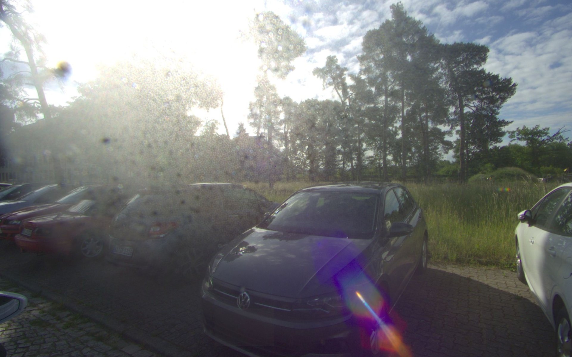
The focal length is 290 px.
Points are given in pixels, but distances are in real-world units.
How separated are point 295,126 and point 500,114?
33.3 meters

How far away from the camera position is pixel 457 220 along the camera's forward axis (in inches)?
275

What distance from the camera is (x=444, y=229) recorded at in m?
6.88

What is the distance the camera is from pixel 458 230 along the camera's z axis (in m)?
6.21

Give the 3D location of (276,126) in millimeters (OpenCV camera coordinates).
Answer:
(-1926, -11472, 60486)

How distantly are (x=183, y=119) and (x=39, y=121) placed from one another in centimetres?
2055

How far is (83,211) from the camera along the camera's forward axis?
6571mm

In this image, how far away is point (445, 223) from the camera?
7.04 meters

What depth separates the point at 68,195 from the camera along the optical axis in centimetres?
847

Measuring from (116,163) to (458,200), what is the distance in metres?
16.1

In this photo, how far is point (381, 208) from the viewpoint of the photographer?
10.3ft

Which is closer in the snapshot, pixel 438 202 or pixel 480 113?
pixel 438 202

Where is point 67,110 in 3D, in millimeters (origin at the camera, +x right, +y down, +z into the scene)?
(-10762, -3461, 14396)

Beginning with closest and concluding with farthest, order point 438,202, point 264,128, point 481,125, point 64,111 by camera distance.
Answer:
point 438,202 → point 64,111 → point 481,125 → point 264,128

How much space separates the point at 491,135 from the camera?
122 ft

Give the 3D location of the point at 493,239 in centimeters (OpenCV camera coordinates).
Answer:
(386, 100, 544)

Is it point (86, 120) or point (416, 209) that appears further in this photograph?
point (86, 120)

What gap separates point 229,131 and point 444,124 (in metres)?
32.4

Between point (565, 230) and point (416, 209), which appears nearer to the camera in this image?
point (565, 230)

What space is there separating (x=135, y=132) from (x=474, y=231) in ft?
109

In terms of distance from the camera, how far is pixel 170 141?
18999mm

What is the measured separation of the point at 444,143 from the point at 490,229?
45.9 meters

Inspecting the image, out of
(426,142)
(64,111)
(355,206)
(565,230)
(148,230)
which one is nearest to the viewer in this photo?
(565,230)
